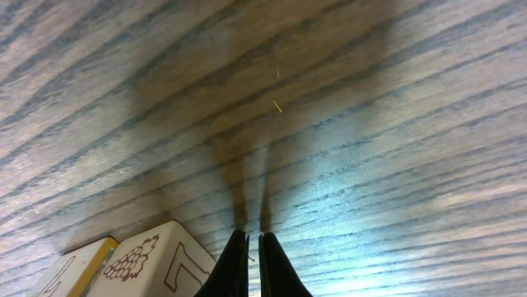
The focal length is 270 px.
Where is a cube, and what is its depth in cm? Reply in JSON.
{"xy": [160, 266], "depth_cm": 8.3}
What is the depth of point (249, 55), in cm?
6.7
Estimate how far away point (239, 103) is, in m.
0.074
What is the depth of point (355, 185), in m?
0.086
